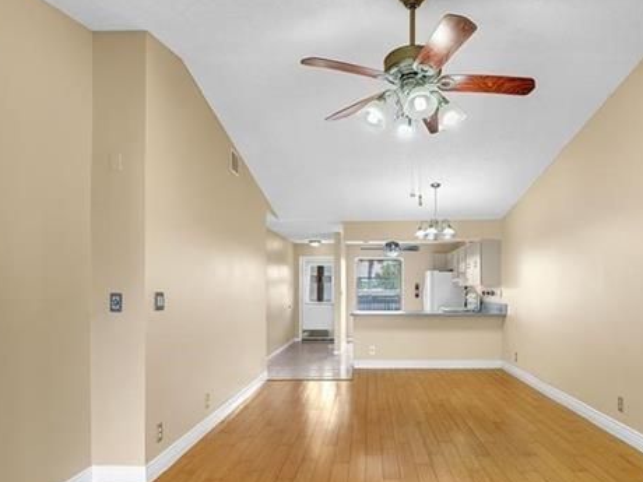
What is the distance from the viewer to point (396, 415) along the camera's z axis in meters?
4.41

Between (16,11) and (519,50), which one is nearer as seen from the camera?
(16,11)

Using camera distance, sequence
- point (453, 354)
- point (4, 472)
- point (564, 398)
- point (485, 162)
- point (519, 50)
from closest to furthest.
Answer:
point (4, 472)
point (519, 50)
point (564, 398)
point (485, 162)
point (453, 354)

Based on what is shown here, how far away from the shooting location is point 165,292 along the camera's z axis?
3311mm

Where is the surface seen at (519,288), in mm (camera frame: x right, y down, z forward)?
(2966, 720, 6315)

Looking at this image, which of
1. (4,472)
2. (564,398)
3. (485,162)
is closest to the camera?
(4,472)

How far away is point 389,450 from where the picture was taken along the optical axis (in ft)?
11.1

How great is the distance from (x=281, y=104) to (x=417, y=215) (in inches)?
147

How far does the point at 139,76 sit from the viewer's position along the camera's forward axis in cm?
324

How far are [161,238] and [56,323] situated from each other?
86 centimetres

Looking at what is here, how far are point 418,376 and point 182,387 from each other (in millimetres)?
4019

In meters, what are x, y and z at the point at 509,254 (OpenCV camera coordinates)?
(3.02, 0.24, 6.82)

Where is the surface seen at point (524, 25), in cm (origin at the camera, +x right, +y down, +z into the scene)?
(140, -144, 307)

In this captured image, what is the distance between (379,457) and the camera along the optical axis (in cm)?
325

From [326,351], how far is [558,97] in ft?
22.2

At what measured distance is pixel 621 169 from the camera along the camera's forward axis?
3739mm

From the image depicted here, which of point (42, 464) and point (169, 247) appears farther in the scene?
point (169, 247)

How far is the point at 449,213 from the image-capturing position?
23.3ft

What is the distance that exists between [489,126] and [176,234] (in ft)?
10.7

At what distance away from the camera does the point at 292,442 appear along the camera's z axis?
3663 millimetres

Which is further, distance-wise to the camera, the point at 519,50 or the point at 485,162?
the point at 485,162

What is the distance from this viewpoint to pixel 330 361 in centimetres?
800

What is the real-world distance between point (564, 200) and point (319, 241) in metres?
6.07
